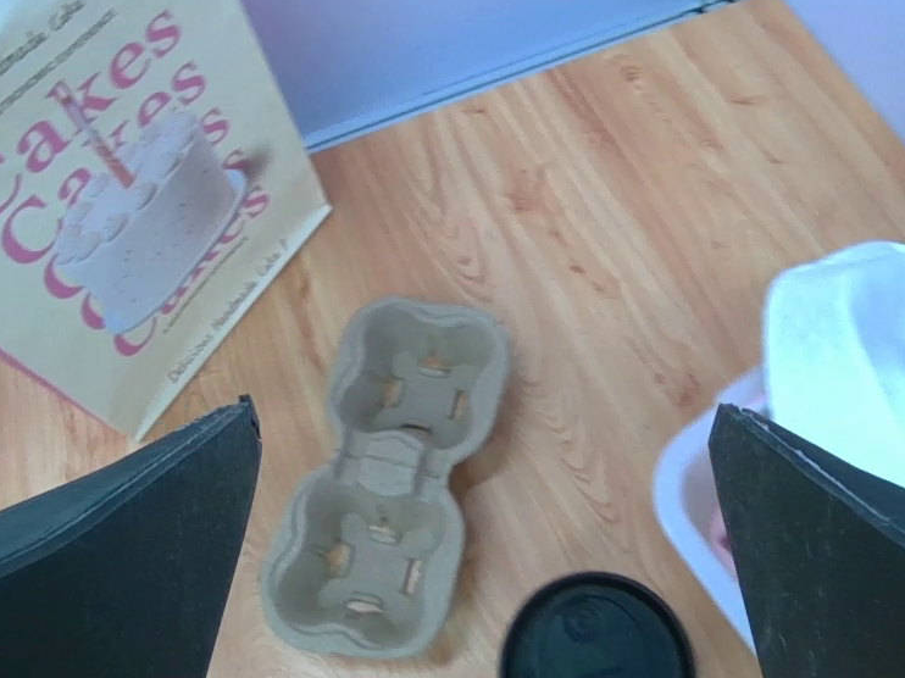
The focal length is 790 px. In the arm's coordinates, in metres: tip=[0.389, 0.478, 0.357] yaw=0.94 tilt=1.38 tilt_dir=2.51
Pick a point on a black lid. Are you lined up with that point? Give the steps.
Black lid: pixel (599, 671)
Where the gripper would land if lowered straight down: (503, 645)
Error right in the picture ≈ 0.043 m
Error up in the picture ≈ -0.023 m
Picture right, in the arm's axes = (cos(yaw), sin(yaw)) = (cos(0.94), sin(0.94)) = (0.590, 0.808)
Picture up, in the arm's axes = (-sin(yaw), cos(yaw)) = (-0.808, 0.590)
Move = error right * picture right + error up * picture up = 0.043 * (0.590, 0.808) + (-0.023) * (-0.808, 0.590) = (0.044, 0.021) m
Goal = tip + move = (0.389, 0.478) + (0.044, 0.021) = (0.433, 0.499) m
Length of the move = sqrt(0.044^2 + 0.021^2) = 0.049 m
Lined up (within 0.02 m)? 0.049 >= 0.02, so no
